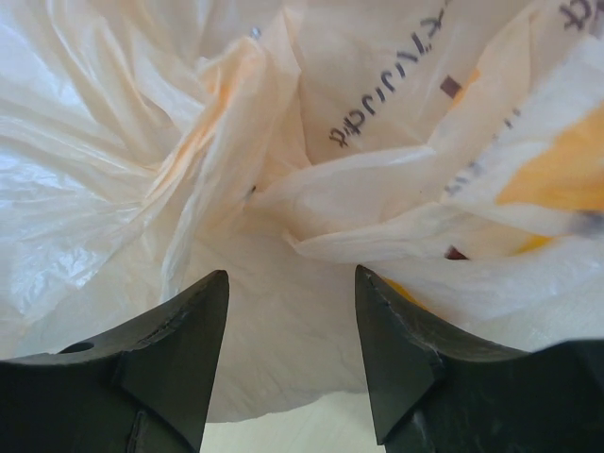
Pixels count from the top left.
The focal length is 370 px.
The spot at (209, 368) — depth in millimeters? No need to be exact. 120
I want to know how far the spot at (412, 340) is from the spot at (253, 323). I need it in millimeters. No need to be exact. 134
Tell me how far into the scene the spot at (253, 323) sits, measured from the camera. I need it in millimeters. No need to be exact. 198
